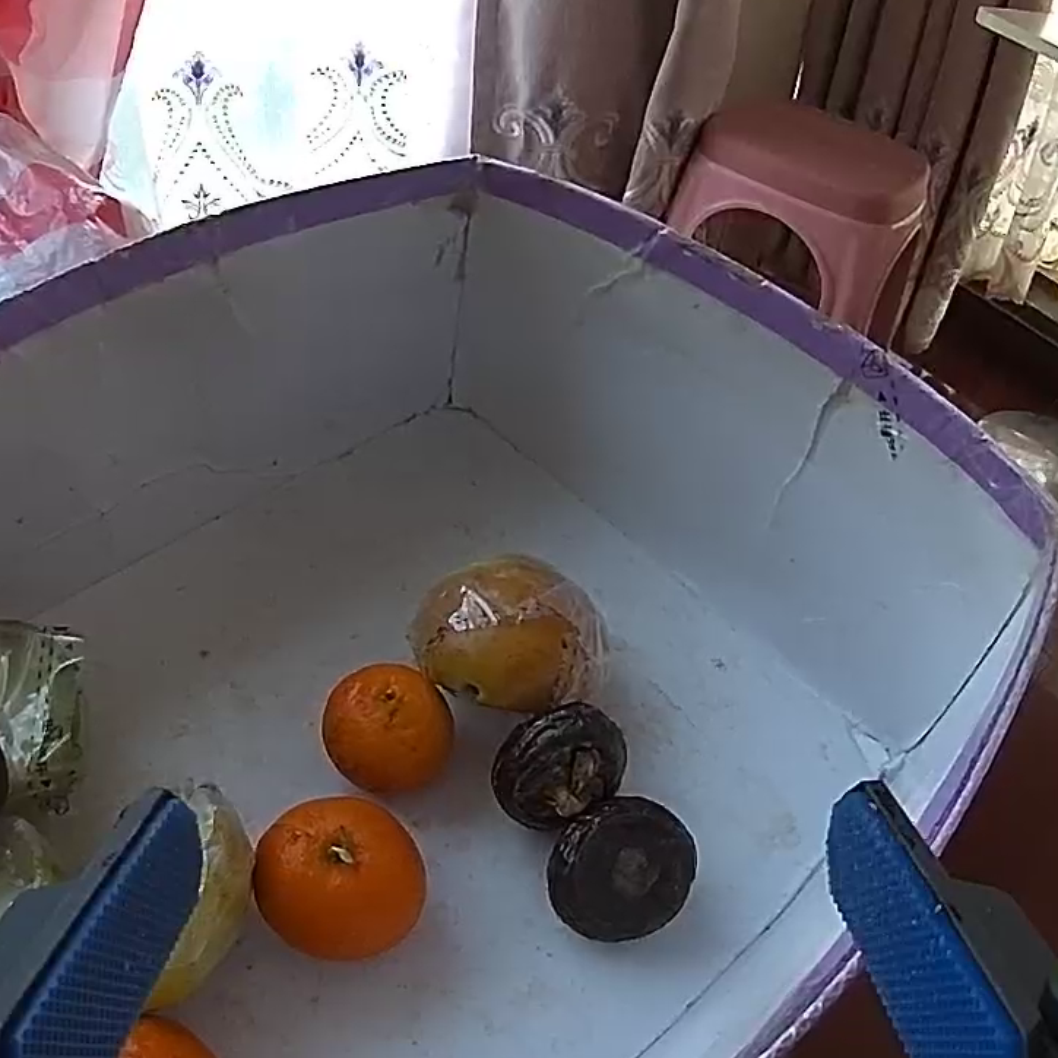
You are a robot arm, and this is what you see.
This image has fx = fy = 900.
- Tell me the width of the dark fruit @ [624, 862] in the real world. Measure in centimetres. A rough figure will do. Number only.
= 4
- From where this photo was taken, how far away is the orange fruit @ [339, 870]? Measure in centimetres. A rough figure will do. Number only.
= 21
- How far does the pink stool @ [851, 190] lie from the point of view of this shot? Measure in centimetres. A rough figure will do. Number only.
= 92
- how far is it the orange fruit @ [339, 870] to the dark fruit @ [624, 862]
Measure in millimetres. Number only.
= 75
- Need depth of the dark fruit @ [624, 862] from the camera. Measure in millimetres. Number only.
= 229
